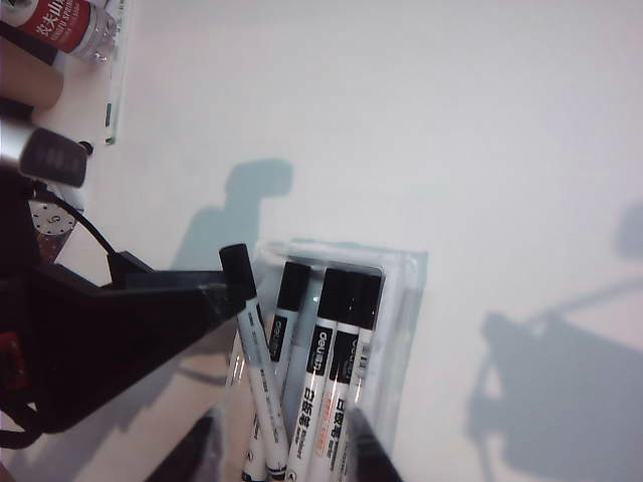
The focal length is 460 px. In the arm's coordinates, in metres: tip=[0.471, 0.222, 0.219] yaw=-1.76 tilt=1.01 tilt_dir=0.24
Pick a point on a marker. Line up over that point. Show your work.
Marker: at (295, 276)
Spot straight below the gripper: (501, 409)
Offset right in the image ≈ -0.115 m
Offset up in the image ≈ 0.077 m
Image right, in the arm's axes = (cos(yaw), sin(yaw)) = (cos(-1.76), sin(-1.76)) = (-0.188, -0.982)
Image up, in the arm's axes = (-sin(yaw), cos(yaw)) = (0.982, -0.188)
Move = offset right × image right + offset up × image up = -0.115 × (-0.188, -0.982) + 0.077 × (0.982, -0.188) = (0.097, 0.098) m
New position = tip + move = (0.471, 0.222) + (0.097, 0.098) = (0.568, 0.320) m
Distance to move = √(0.097² + 0.098²) = 0.138 m
Lined up already (within 0.02 m)? 0.138 ≥ 0.02, so no
